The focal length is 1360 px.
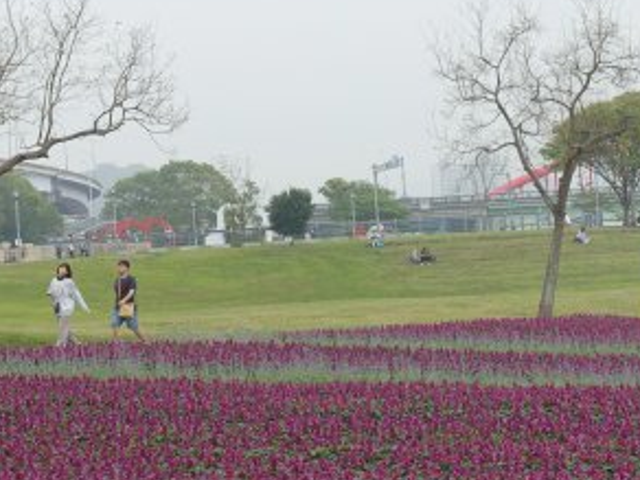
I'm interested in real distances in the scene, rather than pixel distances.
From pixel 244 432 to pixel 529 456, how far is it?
312 cm

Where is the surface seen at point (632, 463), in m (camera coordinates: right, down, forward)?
(2.69, 1.93, 11.60)

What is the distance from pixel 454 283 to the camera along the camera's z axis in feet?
225

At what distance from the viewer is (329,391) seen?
16.4 metres

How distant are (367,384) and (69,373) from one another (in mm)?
5335

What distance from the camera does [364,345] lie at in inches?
991

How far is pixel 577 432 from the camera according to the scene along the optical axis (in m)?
13.2

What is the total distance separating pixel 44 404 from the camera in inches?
640

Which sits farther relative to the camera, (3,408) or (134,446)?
(3,408)

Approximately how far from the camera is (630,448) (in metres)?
12.3

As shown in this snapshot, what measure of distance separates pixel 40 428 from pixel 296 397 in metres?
3.07

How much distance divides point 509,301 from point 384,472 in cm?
4177

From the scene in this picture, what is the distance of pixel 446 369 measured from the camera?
65.1ft

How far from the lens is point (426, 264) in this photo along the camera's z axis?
76.5 metres

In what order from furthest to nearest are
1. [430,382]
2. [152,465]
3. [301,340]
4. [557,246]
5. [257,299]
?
[257,299] → [557,246] → [301,340] → [430,382] → [152,465]

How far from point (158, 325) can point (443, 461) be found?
3035 centimetres

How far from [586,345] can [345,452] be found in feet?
44.3

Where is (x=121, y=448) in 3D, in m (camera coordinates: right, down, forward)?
(-1.88, 1.98, 13.14)

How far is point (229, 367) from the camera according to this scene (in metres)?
20.4

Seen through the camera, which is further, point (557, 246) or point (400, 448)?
point (557, 246)

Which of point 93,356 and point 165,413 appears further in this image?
point 93,356

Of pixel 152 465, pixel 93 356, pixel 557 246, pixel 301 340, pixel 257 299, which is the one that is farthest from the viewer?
pixel 257 299

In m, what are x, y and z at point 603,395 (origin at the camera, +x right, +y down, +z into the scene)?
(3.31, 1.82, 15.73)
